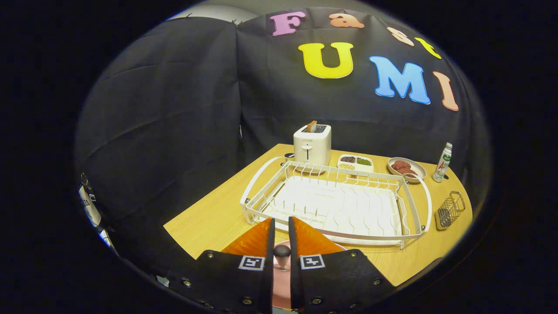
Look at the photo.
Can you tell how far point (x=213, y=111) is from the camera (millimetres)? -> 715 mm
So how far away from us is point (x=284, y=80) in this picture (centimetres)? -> 71.8 cm
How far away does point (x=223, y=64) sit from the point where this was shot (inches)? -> 25.1 in
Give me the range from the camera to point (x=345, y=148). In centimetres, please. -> 76.4 cm
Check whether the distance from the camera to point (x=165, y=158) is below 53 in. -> yes
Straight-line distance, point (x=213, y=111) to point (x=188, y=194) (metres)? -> 0.574 m
